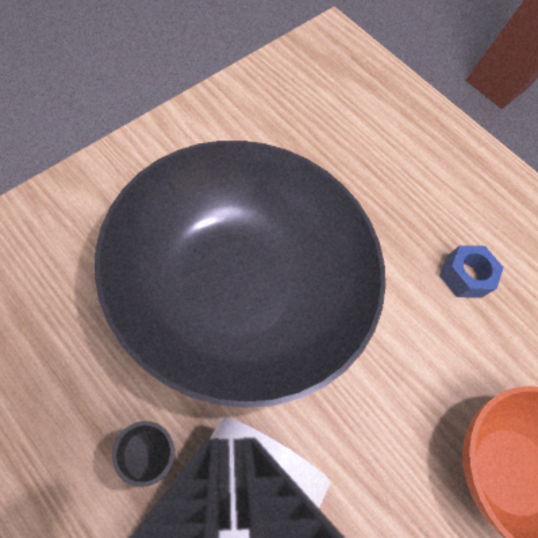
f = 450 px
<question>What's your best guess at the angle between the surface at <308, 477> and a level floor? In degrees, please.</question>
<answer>31</answer>
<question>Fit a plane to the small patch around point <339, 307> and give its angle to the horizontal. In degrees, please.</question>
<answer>46</answer>
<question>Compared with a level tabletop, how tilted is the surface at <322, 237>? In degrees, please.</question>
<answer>43</answer>
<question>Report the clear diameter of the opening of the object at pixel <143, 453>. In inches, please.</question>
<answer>1.0</answer>
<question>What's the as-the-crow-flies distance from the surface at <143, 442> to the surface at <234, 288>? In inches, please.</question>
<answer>4.2</answer>
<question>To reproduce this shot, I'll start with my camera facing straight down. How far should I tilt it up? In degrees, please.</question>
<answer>26</answer>
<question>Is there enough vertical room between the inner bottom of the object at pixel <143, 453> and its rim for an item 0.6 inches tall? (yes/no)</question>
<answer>yes</answer>
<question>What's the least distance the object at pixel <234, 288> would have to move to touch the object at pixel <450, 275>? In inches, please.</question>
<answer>2.5</answer>
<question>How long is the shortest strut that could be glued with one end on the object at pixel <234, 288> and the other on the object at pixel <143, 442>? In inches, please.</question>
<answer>0.8</answer>
